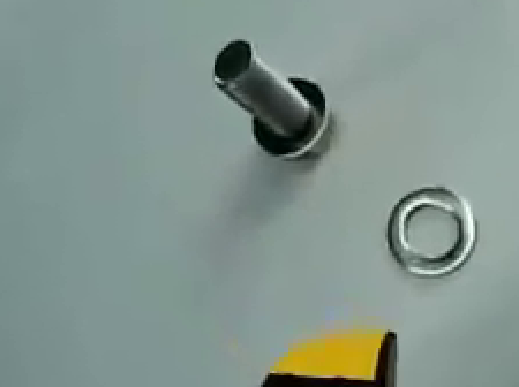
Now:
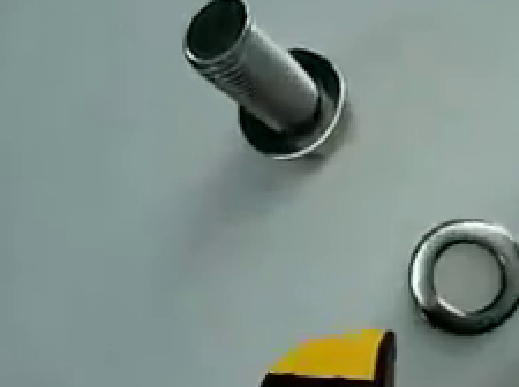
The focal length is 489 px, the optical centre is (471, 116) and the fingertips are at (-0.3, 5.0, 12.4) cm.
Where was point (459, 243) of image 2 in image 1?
[425, 206]
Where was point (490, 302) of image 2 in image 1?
[450, 250]
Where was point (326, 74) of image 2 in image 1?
[315, 94]
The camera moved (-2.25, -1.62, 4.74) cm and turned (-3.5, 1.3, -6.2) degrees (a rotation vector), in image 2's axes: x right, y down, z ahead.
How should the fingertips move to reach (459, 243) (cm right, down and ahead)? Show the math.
Match in image 1: (425, 206)
Lens distortion: small
Corrected for the turn = (425, 206) rotated by (3.5, -1.3, 6.2) degrees = (406, 170)
Shift in y = 170 - 243 = -73 px
Pixels from centre = 170 - 116 = 54 px
Depth = (focal length × move down - pixels from centre × move ahead) / shift = (489 × (-1.62) - 54 × 4.74) / (-73) = (-792.18 - 255.96) / (-73) = -1048.14 / (-73) = 14.4 cm
Right of the camera = (x - centre x) × depth / focal length = (459 - 471) × 14.4 / 489 = -0.4 cm
Down from the camera = (y - centre y) × depth / focal length = (243 - 116) × 14.4 / 489 = 3.7 cm
From the fingertips = (right, down, depth) - fingertips = (-0.4, 3.7, 14.4) - (-0.3, 5.0, 12.4) = (-0.1, -1.3, 2.0) cm
Between the fingers? no
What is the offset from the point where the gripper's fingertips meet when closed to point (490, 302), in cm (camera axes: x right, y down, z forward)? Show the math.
Match in image 1: (450, 250)
Lens distortion: small
Corrected for the turn = (450, 250) rotated by (3.5, -1.3, 6.2) degrees = (427, 215)
Shift in y = 215 - 302 = -87 px
Pixels from centre = 215 - 116 = 99 px
Depth = (focal length × move down - pixels from centre × move ahead) / shift = (489 × (-1.62) - 99 × 4.74) / (-87) = (-792.18 - 469.26) / (-87) = -1261.44 / (-87) = 14.5 cm
Right of the camera ≈ 0.6 cm
Down from the camera ≈ 5.8 cm
From the fingertips = (right, down, depth) - fingertips = (0.6, 5.8, 14.5) - (-0.3, 5.0, 12.4) = (0.9, 0.8, 2.1) cm
Between the fingers? no
